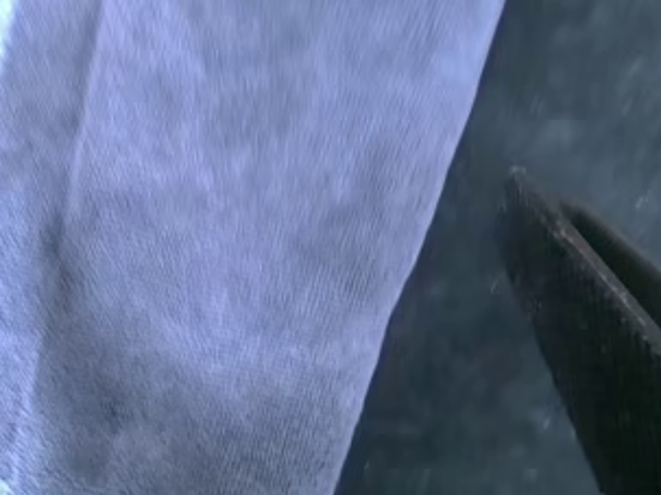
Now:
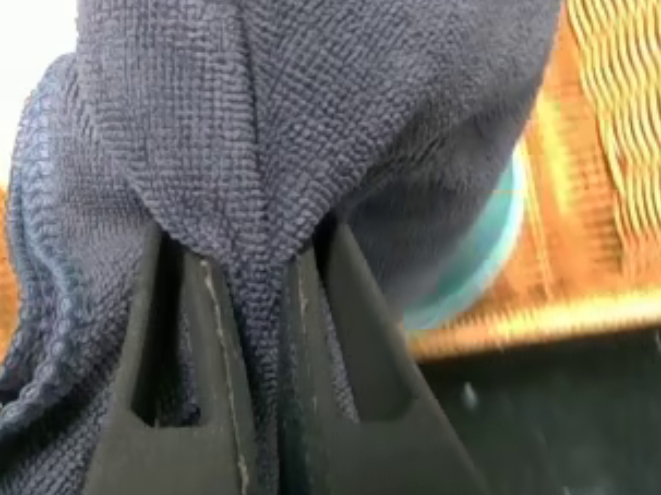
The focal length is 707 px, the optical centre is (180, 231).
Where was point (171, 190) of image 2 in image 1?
moved
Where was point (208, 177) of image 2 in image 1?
moved
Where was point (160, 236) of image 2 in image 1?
moved
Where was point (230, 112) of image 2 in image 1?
moved
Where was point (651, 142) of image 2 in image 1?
out of view
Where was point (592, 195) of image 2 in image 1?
out of view
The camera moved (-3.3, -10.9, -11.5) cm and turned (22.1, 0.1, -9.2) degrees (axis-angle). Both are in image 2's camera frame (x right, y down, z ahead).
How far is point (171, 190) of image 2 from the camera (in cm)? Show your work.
Match in image 1: it moved, so can't triangulate
Depth ≈ 10.4 cm
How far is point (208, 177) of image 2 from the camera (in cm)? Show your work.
Match in image 1: it moved, so can't triangulate
Depth ≈ 10.2 cm
